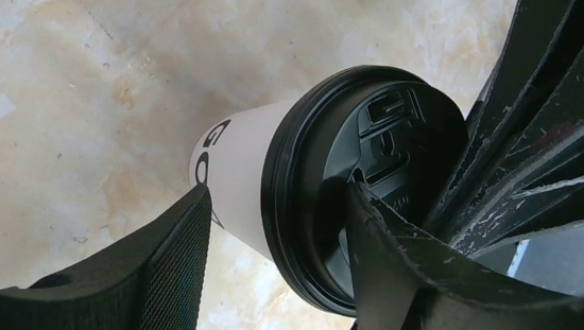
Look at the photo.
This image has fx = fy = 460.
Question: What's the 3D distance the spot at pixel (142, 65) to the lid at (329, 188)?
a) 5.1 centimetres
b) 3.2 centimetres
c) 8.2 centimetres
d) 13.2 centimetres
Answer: d

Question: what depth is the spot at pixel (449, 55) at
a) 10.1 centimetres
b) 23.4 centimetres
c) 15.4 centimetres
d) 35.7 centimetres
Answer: d

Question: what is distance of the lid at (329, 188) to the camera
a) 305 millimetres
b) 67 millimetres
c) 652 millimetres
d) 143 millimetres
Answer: d

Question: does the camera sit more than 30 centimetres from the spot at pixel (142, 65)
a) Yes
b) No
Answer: b

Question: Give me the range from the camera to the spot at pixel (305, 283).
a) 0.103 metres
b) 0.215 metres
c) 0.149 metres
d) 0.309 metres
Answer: c

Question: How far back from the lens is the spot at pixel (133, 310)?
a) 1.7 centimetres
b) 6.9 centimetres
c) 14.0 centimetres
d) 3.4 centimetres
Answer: b

